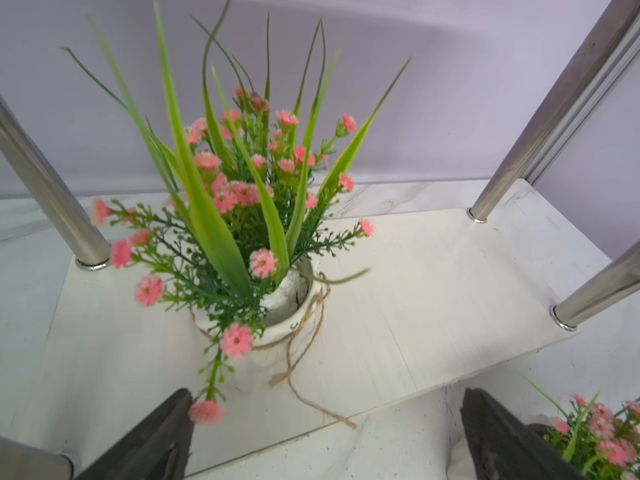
sideways and up-down fingertip shift to the pink plant at column 145, row 297: left: 2.9 in, then up: 0.9 in
forward TCP travel left to the pink plant at column 145, row 297: 1.0 in
